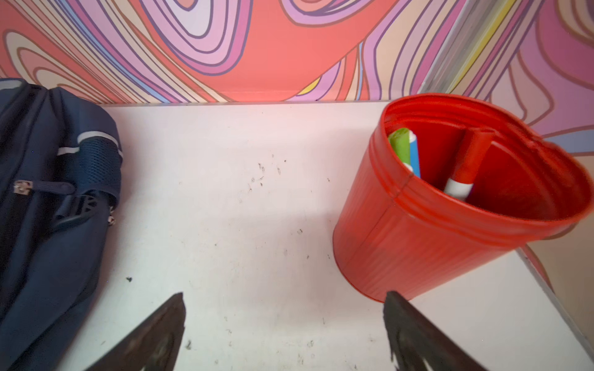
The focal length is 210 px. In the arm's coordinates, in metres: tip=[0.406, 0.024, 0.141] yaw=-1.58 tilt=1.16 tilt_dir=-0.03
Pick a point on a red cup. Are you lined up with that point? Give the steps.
Red cup: pixel (449, 208)
Going straight down, the gripper lands at: (285, 338)
Offset right in the image ≈ 0.080 m
Offset up in the image ≈ 0.039 m
Image right, in the arm's axes = (cos(yaw), sin(yaw)) = (cos(-1.58), sin(-1.58)) = (-0.009, -1.000)
Image up, in the arm's axes = (-sin(yaw), cos(yaw)) = (1.000, -0.009)
Move = offset right × image right + offset up × image up = 0.080 × (-0.009, -1.000) + 0.039 × (1.000, -0.009) = (0.038, -0.080) m
Target = tip + move = (0.406, 0.024) + (0.038, -0.080) = (0.444, -0.056) m
Length of the move = √(0.038² + (-0.080)²) = 0.089 m
Lined up (within 0.02 m)? 0.089 ≥ 0.02, so no
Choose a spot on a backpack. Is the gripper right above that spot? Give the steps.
Backpack: pixel (48, 193)
Going straight down, the gripper lands at: (285, 338)
Offset right in the image ≈ -0.239 m
Offset up in the image ≈ 0.102 m
Image right, in the arm's axes = (cos(yaw), sin(yaw)) = (cos(-1.58), sin(-1.58)) = (-0.009, -1.000)
Image up, in the arm's axes = (-sin(yaw), cos(yaw)) = (1.000, -0.009)
Move = offset right × image right + offset up × image up = -0.239 × (-0.009, -1.000) + 0.102 × (1.000, -0.009) = (0.104, 0.238) m
Target = tip + move = (0.406, 0.024) + (0.104, 0.238) = (0.510, 0.262) m
Length of the move = √(0.104² + 0.238²) = 0.260 m
Lined up (within 0.02 m)? 0.260 ≥ 0.02, so no
